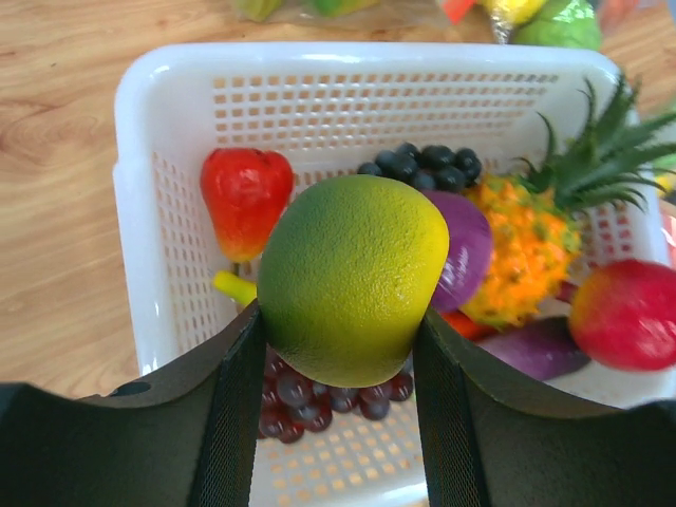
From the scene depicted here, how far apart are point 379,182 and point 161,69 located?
0.152m

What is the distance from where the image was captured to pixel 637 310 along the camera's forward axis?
243mm

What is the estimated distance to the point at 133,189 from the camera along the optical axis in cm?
20.2

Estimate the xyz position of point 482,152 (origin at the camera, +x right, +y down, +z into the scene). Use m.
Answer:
(0.128, -0.097, 0.384)

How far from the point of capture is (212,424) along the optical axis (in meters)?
0.082

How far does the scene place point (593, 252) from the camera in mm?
327

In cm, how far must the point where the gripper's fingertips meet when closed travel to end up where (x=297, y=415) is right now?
11.7

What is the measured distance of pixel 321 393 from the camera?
24.2 cm

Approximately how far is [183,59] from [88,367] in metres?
0.211

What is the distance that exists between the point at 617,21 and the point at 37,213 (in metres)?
0.534

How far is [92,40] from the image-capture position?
299 millimetres

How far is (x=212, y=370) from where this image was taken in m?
0.085

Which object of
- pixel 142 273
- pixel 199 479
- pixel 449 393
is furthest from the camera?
pixel 142 273

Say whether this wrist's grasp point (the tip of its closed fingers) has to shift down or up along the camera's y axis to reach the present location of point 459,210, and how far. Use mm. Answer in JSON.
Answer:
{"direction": "up", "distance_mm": 47}

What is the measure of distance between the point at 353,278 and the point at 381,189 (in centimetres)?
3.0

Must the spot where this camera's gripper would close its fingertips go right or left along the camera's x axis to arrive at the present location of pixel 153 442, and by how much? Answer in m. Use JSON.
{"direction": "left", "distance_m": 0.025}

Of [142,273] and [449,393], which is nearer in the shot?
[449,393]

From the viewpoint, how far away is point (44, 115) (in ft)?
0.938

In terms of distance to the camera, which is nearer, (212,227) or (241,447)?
(241,447)

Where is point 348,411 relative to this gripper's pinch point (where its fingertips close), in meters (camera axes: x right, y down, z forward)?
(0.003, 0.077, 0.111)

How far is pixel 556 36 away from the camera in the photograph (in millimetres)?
352

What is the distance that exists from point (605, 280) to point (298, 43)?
0.782ft

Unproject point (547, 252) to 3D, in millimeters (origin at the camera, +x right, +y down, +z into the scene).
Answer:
(130, -2, 263)

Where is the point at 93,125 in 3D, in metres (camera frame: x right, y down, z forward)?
(-0.181, -0.095, 0.294)

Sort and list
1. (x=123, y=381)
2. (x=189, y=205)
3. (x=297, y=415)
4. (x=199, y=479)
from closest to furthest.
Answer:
1. (x=199, y=479)
2. (x=297, y=415)
3. (x=189, y=205)
4. (x=123, y=381)

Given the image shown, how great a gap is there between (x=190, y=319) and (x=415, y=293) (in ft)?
0.529

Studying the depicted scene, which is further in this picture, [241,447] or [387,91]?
[387,91]
